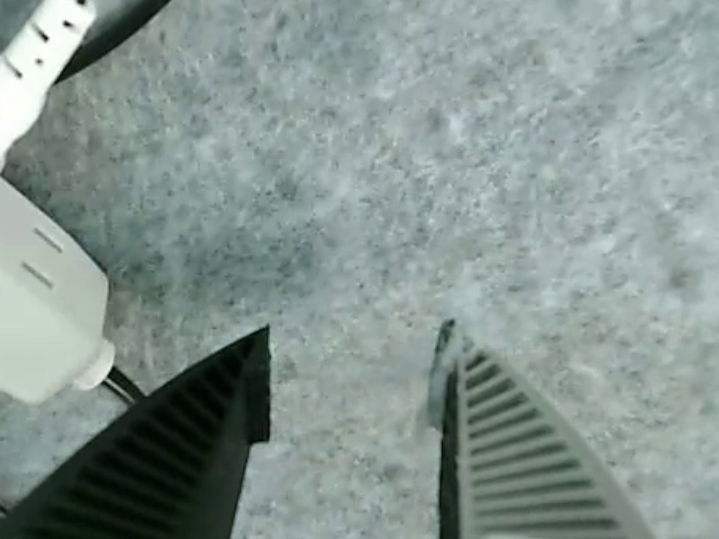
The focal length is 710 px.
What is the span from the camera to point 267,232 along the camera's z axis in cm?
14.2

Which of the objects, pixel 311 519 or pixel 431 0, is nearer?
pixel 431 0

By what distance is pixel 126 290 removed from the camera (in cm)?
14.6

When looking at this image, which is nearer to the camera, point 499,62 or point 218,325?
point 499,62

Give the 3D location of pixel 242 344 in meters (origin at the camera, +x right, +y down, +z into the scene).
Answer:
(-0.020, 0.013, 0.121)

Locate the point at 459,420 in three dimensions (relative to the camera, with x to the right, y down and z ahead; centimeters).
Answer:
(1.4, 2.1, 10.2)

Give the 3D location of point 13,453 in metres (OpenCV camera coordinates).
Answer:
(-0.082, 0.043, 0.164)

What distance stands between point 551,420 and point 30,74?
0.298ft

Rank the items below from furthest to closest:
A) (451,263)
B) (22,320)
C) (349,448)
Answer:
(349,448)
(451,263)
(22,320)

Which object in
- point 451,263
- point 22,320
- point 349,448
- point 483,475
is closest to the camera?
point 483,475

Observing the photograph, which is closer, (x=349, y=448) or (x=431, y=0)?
(x=431, y=0)

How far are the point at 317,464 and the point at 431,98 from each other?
0.298 feet

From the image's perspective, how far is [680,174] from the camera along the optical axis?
0.146 m

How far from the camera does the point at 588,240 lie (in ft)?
0.494

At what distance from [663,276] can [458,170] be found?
52 mm

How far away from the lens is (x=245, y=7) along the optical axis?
0.122m

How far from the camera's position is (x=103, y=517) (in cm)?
8.4

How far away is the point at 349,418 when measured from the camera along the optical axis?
0.546 ft

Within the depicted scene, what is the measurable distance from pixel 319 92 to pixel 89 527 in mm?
83

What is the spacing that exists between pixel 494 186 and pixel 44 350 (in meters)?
0.089

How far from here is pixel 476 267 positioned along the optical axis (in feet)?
0.495

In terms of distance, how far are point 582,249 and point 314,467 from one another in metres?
0.080

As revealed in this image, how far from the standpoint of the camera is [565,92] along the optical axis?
13.5cm
